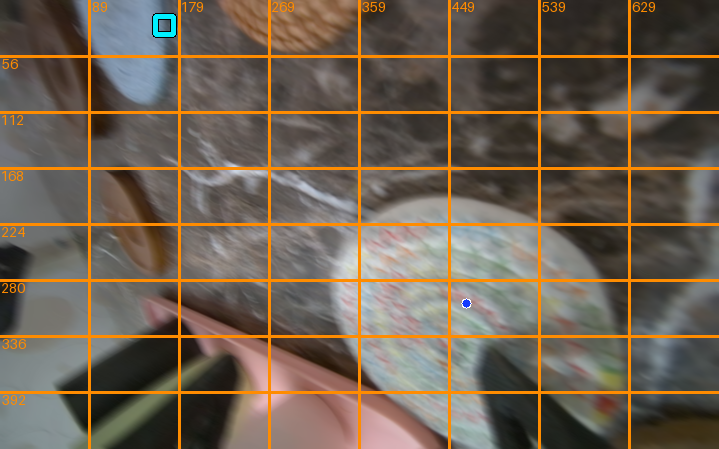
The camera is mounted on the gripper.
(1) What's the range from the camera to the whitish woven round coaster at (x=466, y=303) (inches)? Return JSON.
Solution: {"result_in": 3.6}
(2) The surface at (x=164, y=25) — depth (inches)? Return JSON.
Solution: {"result_in": 5.4}
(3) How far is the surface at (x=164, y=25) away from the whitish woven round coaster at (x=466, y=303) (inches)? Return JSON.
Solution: {"result_in": 7.8}
